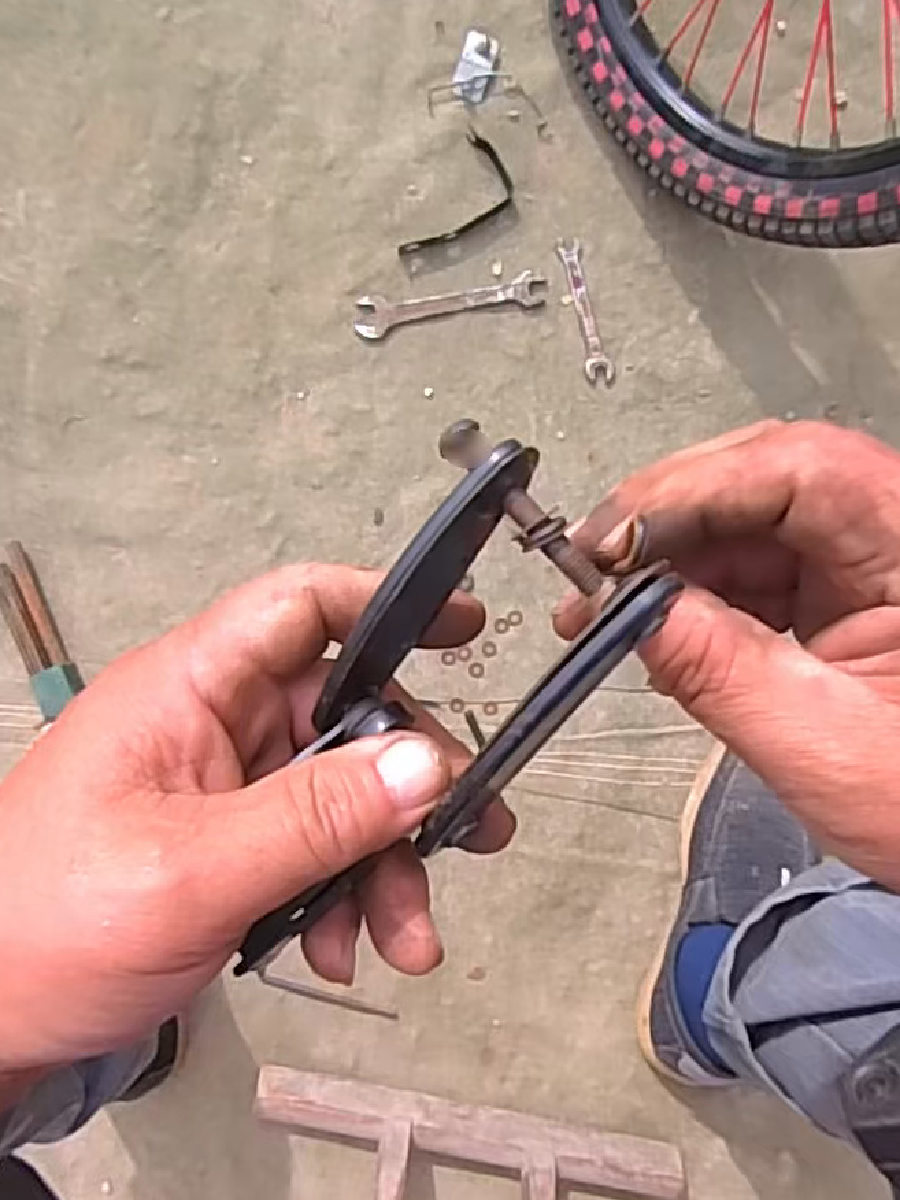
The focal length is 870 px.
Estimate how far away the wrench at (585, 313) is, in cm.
69.4
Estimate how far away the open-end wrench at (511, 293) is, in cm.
68.7
